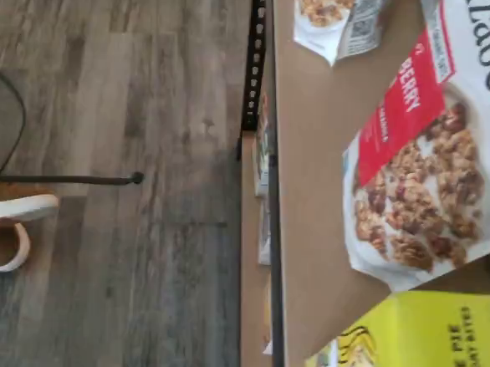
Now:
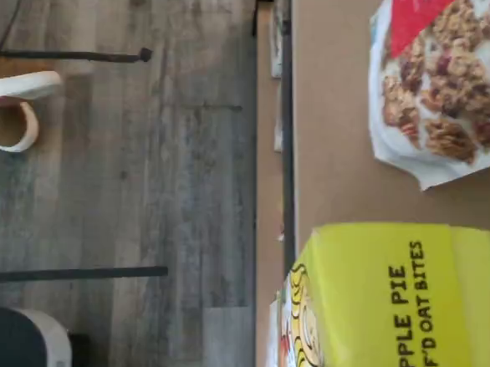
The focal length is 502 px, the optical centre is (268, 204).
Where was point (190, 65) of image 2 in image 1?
[178, 187]
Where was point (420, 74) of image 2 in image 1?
[383, 199]
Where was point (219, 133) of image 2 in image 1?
[205, 249]
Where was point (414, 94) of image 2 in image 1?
[380, 215]
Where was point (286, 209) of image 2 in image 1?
[275, 316]
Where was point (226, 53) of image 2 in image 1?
[212, 176]
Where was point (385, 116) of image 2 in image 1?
[357, 233]
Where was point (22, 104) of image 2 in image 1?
[16, 225]
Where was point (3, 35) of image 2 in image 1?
[4, 161]
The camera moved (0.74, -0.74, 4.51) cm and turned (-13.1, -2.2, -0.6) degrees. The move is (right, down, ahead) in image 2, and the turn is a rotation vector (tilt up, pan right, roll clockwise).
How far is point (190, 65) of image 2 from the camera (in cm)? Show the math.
In image 1: (178, 187)
Lens distortion: small
With the camera's turn undone = (178, 187) rotated by (13.1, 2.2, 0.6) degrees = (196, 69)
Parallax in x = 196 - 190 = 6 px, too small to triangulate
Depth ≈ 111.6 cm
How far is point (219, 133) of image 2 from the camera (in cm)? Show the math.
In image 1: (205, 249)
Lens distortion: small
With the camera's turn undone = (205, 249) rotated by (13.1, 2.2, 0.6) degrees = (224, 133)
Parallax in x = 224 - 219 = 5 px, too small to triangulate
Depth ≈ 108.2 cm
